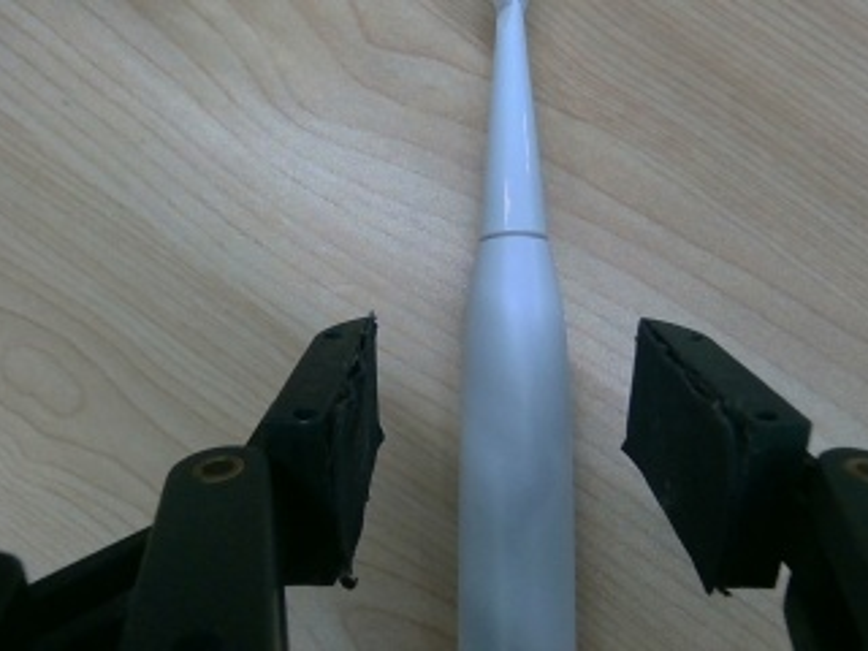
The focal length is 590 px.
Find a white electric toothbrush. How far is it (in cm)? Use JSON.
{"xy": [516, 408], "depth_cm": 11.1}
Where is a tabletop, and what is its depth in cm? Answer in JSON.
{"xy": [82, 202], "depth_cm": 15.1}
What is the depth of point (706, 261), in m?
0.145
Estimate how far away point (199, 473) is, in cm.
6.8
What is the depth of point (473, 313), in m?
0.129
